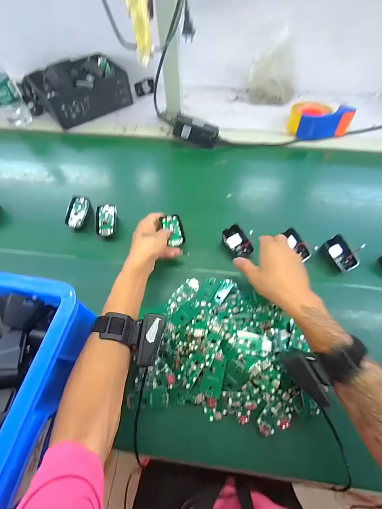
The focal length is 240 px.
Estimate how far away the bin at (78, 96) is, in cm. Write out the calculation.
Opposite edges: (41, 105), (126, 71)
Real span ≈ 27.3 cm
Span in the image = sqrt((126 - 41)^2 + (105 - 71)^2) = 92 px
Depth = focal length * real span / span in the image = 240 * 27.3 / 92 = 71.2 cm
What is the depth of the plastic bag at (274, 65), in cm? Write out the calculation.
Opposite edges: (285, 25), (285, 104)
Real span ≈ 23.2 cm
Span in the image = 104 - 25 = 79 px
Depth = focal length * real span / span in the image = 240 * 23.2 / 79 = 70.5 cm
